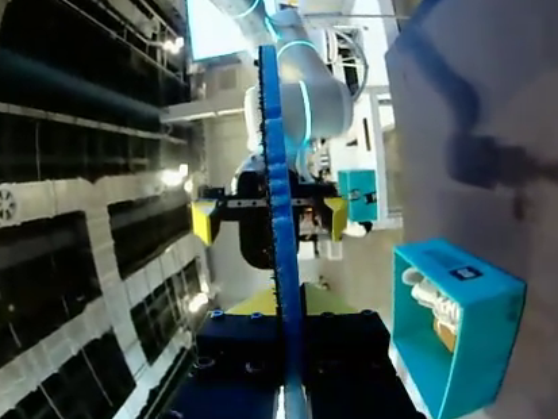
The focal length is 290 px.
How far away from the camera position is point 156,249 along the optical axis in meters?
6.435

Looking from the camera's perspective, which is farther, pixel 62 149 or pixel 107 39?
pixel 107 39

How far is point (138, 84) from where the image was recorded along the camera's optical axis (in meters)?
5.347

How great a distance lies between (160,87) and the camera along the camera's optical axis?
6.106 m

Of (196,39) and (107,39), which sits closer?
(196,39)

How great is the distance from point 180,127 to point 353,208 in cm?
677.0

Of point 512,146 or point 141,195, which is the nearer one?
point 512,146

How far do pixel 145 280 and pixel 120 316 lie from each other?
3.717 ft

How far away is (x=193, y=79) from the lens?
273.60 inches

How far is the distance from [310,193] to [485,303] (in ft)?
1.104

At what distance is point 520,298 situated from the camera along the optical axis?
0.336 metres

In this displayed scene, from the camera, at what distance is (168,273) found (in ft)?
22.482

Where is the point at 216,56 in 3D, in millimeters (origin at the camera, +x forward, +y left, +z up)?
(1806, 464, 1084)

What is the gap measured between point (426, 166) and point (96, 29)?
5.974m

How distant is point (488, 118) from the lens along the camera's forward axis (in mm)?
403

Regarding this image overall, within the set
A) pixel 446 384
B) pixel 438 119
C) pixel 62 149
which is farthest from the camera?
pixel 62 149

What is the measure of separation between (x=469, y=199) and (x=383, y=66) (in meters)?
2.623

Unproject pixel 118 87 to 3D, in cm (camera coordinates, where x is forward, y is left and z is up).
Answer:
(478.2, 334.3, 236.9)

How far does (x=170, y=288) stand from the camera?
6930mm

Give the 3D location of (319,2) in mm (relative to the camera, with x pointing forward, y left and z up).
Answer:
(3404, -571, 3062)

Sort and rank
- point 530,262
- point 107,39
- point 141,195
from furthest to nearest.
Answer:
point 141,195 → point 107,39 → point 530,262

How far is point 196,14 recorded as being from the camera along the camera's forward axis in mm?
1635

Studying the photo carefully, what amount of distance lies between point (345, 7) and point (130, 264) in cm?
633.4
